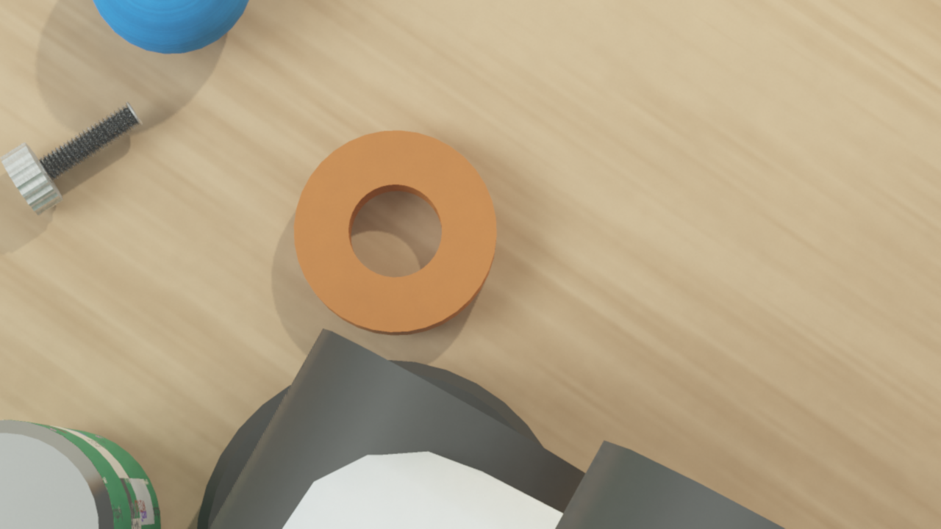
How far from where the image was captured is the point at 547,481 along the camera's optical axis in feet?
2.418

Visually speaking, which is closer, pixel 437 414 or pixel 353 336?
pixel 437 414

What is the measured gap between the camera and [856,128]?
882 millimetres

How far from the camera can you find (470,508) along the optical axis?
62.3 cm

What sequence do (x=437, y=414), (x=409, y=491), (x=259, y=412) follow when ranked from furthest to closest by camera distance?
1. (x=259, y=412)
2. (x=437, y=414)
3. (x=409, y=491)

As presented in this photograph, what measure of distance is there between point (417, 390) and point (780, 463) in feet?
0.635

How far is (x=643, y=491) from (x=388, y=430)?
262 millimetres

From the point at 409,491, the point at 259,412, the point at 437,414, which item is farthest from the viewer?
the point at 259,412

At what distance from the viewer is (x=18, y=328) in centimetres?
87.6

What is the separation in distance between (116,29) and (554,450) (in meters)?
0.208

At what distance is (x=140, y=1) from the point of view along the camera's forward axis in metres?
0.834

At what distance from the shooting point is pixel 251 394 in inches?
34.39

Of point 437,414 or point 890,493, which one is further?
point 890,493

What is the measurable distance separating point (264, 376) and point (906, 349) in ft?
0.734

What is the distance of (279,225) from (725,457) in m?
0.175

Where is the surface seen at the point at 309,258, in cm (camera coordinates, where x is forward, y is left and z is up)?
(85.9, 5.5, 0.2)

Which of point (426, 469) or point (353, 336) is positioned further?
point (353, 336)

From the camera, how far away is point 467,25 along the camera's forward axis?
34.86 inches

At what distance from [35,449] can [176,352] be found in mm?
130

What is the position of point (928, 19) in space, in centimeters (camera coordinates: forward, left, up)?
(88.5, -16.1, 8.6)

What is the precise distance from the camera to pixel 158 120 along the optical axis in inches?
34.74

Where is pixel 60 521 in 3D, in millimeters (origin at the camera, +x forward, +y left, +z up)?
(748, 122, -76)

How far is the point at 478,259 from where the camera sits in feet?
2.817
